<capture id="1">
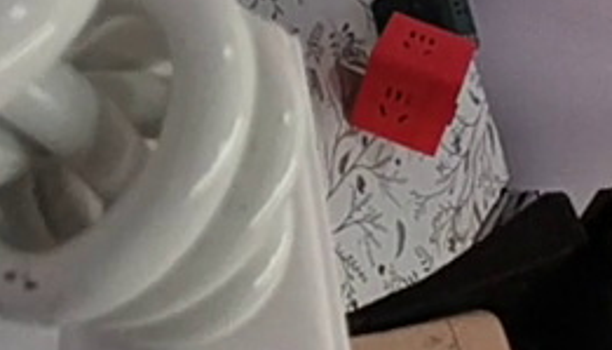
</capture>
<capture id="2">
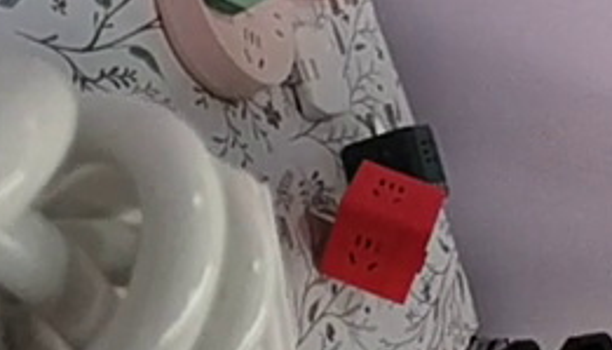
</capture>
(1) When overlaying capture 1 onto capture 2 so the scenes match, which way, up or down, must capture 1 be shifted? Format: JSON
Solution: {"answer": "down"}
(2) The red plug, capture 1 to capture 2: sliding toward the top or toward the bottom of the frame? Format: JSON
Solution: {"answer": "toward the bottom"}
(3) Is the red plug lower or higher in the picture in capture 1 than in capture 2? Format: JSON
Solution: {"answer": "higher"}
